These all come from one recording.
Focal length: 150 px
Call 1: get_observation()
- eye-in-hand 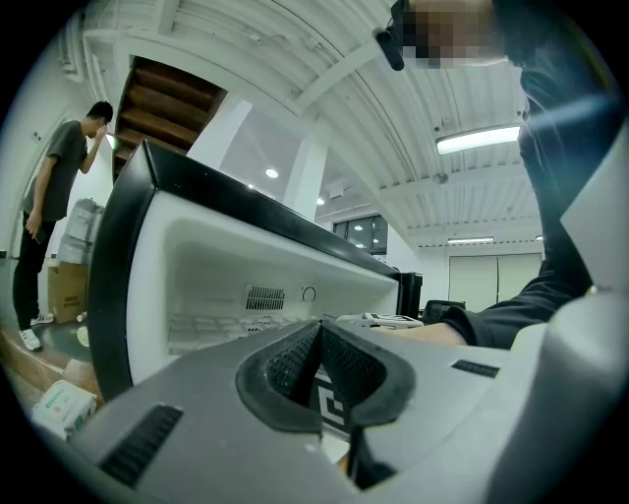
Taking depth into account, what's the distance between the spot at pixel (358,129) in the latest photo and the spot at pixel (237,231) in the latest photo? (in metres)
2.11 m
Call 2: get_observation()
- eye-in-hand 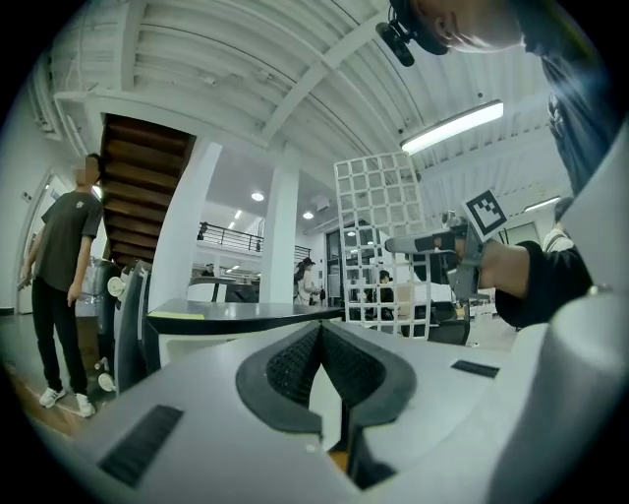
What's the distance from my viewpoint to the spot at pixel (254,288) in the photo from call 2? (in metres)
1.42 m
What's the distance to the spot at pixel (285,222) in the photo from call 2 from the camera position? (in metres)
1.33 m
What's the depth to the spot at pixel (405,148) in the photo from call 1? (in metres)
1.56 m
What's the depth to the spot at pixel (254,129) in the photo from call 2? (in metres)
1.27 m
